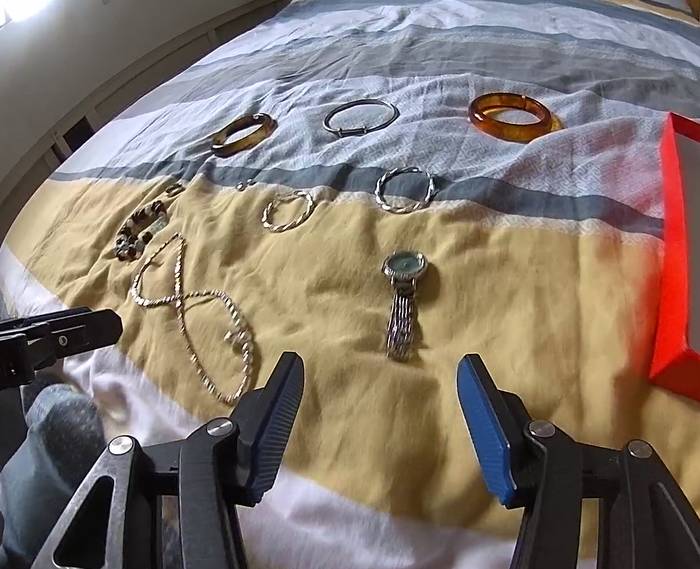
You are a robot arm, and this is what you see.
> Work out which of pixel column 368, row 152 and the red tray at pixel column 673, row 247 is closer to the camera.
Should be the red tray at pixel column 673, row 247.
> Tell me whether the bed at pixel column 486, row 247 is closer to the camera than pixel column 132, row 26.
Yes.
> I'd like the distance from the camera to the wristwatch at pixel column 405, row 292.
Approximately 17.6 centimetres.
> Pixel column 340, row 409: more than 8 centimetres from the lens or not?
Yes.
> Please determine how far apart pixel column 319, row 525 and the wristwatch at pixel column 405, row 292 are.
Somewhere around 11.9 centimetres.
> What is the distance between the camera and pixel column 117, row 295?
Around 24.9 centimetres.
